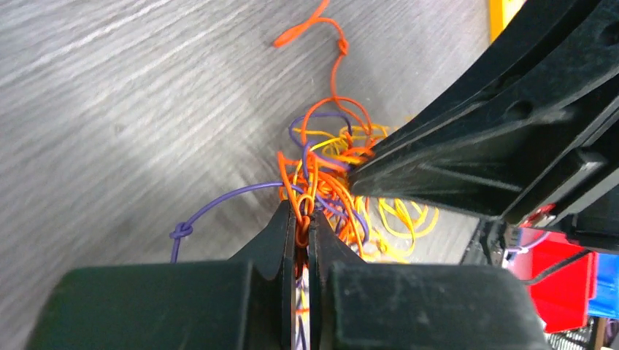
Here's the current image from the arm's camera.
Q: Work out how far the spot at pixel <497, 234> is from the camera's viewpoint. [cm]
A: approximately 39.9 centimeters
Q: Looking at this photo, what's the depth of the spot at pixel <177, 218> in cm?
A: approximately 13.4 centimeters
Q: depth of the spot at pixel <348, 170>
[cm]
A: approximately 16.2 centimeters
Q: Of the spot at pixel <560, 298> and the spot at pixel <436, 220>, which lies nearer to the camera?
A: the spot at pixel <436, 220>
Q: Could you work out the distance between the spot at pixel <327, 98> and the spot at pixel <436, 220> in cm?
A: approximately 18.3 centimeters
Q: Estimate the distance between the camera and the spot at pixel <327, 98>. [cm]
A: approximately 18.9 centimeters
Q: From where this photo was taken, how far away is the spot at pixel <217, 112> in cm?
A: approximately 14.3 centimeters
